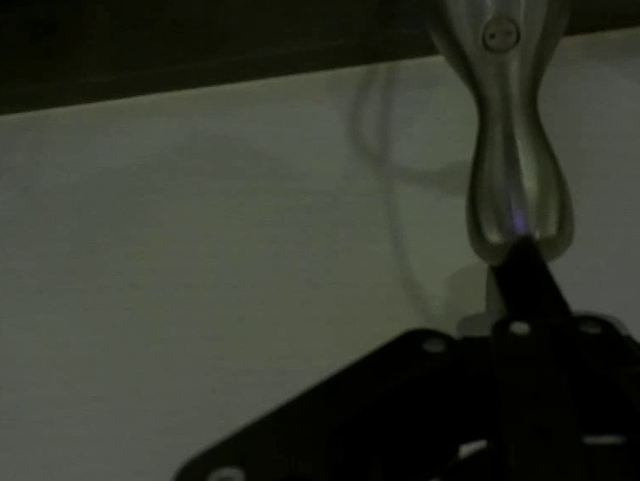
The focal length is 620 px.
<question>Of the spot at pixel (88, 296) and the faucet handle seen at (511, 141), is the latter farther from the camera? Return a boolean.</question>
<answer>False</answer>
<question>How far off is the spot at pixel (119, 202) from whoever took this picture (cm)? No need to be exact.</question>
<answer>It's 36 cm away.</answer>
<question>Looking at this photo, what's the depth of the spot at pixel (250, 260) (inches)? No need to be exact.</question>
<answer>It's roughly 13 in from the lens.</answer>
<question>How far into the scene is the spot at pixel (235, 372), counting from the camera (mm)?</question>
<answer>That's 314 mm.</answer>
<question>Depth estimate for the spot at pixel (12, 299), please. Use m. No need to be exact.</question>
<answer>0.36 m.</answer>
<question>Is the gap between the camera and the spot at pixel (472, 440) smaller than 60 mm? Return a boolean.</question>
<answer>False</answer>
